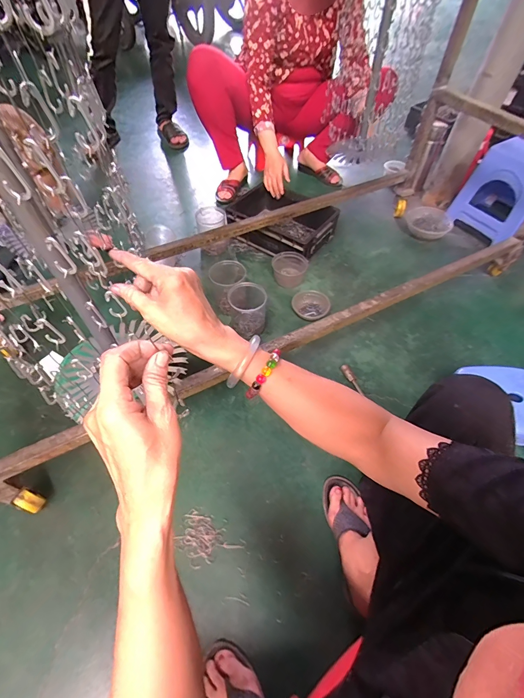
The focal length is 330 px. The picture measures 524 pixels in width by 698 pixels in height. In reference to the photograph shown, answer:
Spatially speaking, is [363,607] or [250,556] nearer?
[363,607]

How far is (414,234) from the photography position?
125.7 cm

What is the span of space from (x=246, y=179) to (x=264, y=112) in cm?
35.1

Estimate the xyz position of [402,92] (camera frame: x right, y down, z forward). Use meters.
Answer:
(0.378, -0.690, 0.887)

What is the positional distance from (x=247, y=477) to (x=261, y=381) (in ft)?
1.556

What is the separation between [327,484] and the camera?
2.342 feet

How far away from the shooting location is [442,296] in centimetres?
108.6

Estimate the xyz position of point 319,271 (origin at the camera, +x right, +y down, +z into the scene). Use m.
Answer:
(0.199, -0.268, 1.137)

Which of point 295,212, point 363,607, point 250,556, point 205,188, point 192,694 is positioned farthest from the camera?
point 205,188

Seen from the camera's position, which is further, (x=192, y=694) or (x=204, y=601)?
(x=204, y=601)

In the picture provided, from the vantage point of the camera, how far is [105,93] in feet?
4.955

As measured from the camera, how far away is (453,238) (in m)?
1.262

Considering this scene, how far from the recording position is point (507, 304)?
1096mm

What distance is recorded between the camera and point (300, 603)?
607mm

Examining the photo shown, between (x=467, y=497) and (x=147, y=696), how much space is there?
266 mm

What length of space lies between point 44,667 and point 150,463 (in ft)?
2.087

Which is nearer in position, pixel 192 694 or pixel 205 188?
pixel 192 694

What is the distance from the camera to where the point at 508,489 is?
0.230 metres

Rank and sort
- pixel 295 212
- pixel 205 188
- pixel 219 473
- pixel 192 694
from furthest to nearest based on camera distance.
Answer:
pixel 205 188 > pixel 295 212 > pixel 219 473 > pixel 192 694

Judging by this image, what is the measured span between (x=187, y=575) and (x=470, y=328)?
0.996 meters

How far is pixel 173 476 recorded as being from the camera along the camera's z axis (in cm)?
24.0

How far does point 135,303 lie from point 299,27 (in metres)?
1.335

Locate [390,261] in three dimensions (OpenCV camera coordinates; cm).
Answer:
(47.4, -32.6, 121.9)
